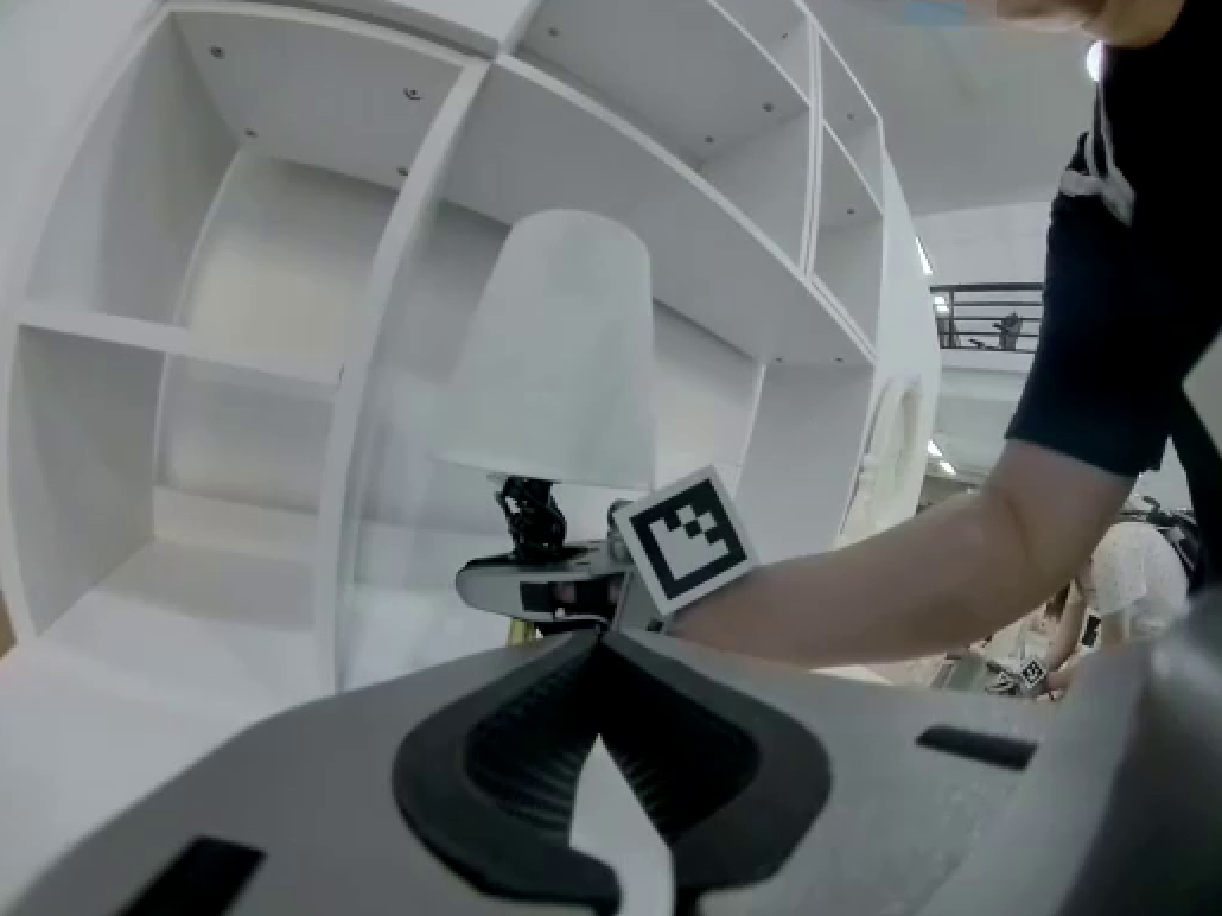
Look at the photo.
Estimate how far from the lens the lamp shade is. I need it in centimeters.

18.7

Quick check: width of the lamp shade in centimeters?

11.4

